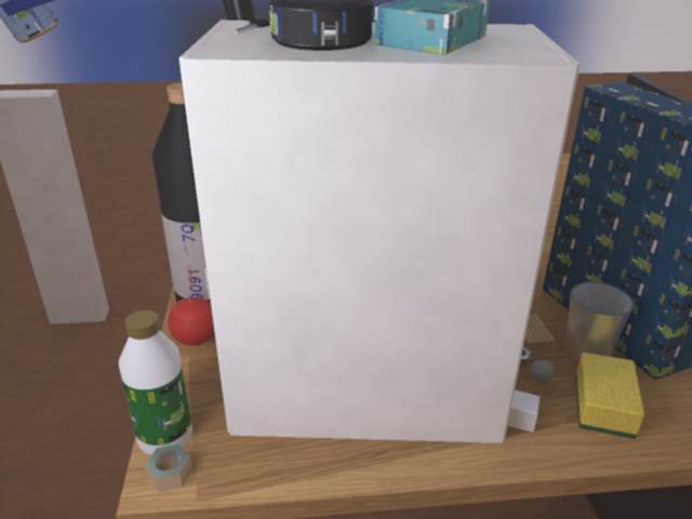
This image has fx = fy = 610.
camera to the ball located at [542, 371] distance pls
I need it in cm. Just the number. 72.5
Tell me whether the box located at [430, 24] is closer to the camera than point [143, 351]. yes
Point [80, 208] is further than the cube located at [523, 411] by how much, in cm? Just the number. 134.4
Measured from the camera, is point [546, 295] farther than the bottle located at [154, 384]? yes
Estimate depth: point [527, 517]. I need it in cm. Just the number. 153.7
